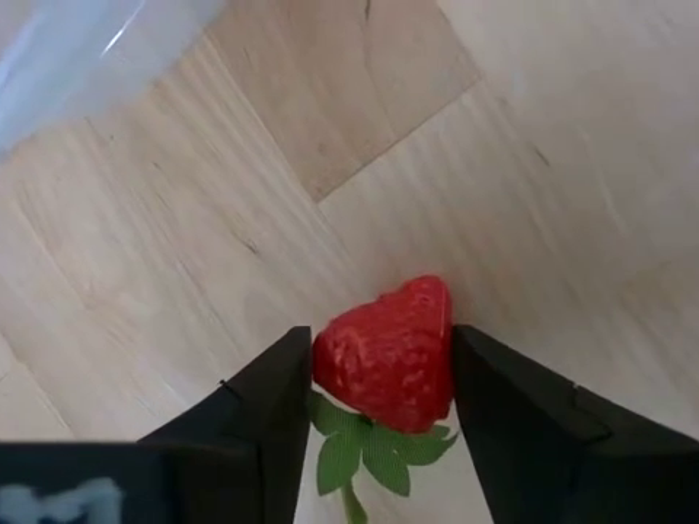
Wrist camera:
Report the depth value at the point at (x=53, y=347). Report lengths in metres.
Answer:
Around 0.167 metres.
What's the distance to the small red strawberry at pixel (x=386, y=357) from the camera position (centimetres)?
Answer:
9.5 centimetres.
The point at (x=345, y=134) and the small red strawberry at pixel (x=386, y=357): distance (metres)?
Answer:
Just about 0.052 metres.
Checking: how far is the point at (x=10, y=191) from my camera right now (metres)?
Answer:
Looks like 0.154 metres.
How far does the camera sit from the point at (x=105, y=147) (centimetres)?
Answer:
13.5 centimetres from the camera.
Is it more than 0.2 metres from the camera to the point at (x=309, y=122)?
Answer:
Nope
